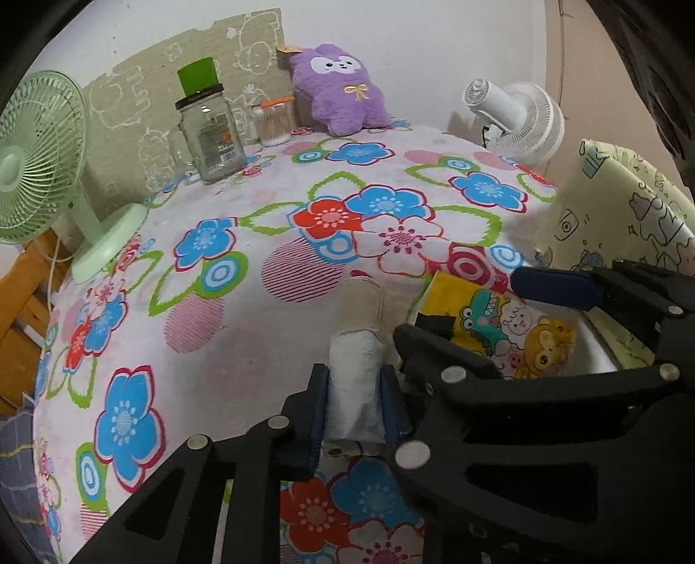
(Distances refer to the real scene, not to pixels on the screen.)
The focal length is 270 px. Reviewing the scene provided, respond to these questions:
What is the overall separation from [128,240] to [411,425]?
1.312ft

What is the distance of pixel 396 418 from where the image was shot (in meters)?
0.077

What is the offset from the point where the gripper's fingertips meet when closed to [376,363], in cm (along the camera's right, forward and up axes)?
(1.2, -1.7, 0.9)

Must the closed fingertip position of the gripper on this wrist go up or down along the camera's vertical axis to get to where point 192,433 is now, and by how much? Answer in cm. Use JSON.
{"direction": "down", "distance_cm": 3.7}

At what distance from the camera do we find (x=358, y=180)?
25.5cm

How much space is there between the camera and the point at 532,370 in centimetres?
9.2

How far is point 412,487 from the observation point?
4.5 centimetres

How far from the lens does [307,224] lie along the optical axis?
215 millimetres

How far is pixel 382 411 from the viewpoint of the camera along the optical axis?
9.6 cm

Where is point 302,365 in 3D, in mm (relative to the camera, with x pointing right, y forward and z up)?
(-25, 137, -33)

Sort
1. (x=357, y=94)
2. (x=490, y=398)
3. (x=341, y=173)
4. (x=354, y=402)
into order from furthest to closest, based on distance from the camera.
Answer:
1. (x=357, y=94)
2. (x=341, y=173)
3. (x=354, y=402)
4. (x=490, y=398)

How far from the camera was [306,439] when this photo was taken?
0.071 metres

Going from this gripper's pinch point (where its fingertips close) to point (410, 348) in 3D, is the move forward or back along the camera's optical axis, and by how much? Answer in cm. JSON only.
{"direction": "back", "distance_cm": 3.3}

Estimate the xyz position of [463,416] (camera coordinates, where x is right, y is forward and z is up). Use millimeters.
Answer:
(27, 56, -27)

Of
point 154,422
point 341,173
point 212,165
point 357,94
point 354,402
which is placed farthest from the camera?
point 357,94

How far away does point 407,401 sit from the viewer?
0.087 m

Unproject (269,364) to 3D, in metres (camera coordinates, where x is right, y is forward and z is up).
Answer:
(-0.044, 0.139, -0.034)

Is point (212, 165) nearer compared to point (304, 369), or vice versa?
point (304, 369)

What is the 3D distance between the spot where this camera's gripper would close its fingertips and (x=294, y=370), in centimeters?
3.0

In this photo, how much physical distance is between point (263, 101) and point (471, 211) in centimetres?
43.2

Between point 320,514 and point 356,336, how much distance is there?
0.281ft

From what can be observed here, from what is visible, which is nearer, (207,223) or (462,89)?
(207,223)

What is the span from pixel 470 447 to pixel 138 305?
25.7 centimetres

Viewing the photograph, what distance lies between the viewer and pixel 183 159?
36.6 cm

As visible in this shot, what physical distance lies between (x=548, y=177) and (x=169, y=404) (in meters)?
1.384

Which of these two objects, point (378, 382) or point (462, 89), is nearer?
point (378, 382)

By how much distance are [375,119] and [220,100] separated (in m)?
0.247
